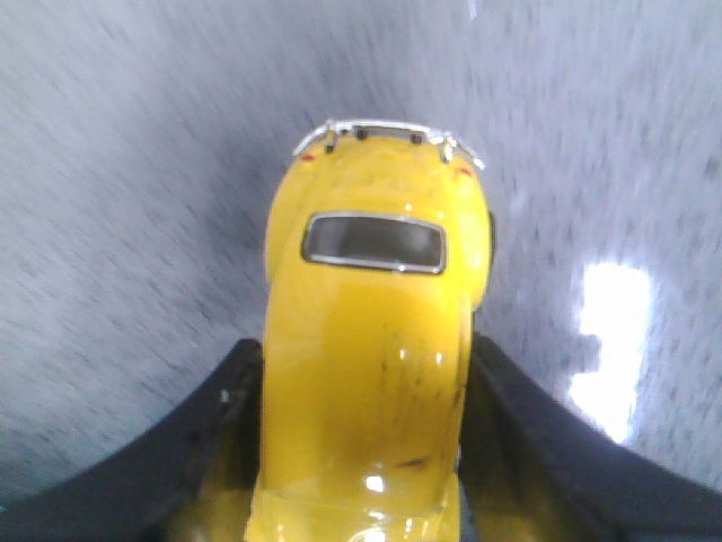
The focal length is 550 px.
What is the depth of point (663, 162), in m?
0.166
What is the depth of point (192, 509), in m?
0.061
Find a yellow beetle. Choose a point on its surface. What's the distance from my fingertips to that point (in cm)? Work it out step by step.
Where the fingertips would meet: pixel (359, 406), depth: about 11.6 cm
Yellow beetle: pixel (379, 234), depth: about 9.9 cm
Forward = object depth - fingertip depth = 9.9 - 11.6 = -1.7 cm
Right of the fingertips: about 0.4 cm
Down from the fingertips: about -3.6 cm
Straight-line distance = sqrt(forward^2 + right^2 + down^2) = sqrt((-1.7)^2 + 0.4^2 + (-3.6)^2) = 4.0 cm
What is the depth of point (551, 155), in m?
0.171
